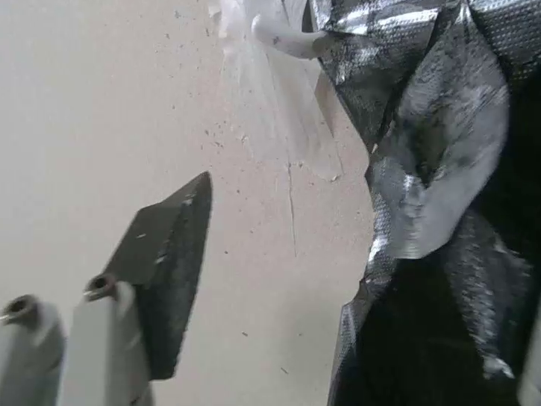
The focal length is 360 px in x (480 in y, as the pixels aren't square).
I'd like the distance from the camera to point x=381, y=50. [millimeters] Roughly is fine.
Answer: 107 millimetres.
What is the depth value of point x=428, y=5 in millimeters? Roughly is fine.
Answer: 98 millimetres.
Which sits further from the lens, point x=362, y=78 or point x=159, y=189?
Answer: Point x=159, y=189.
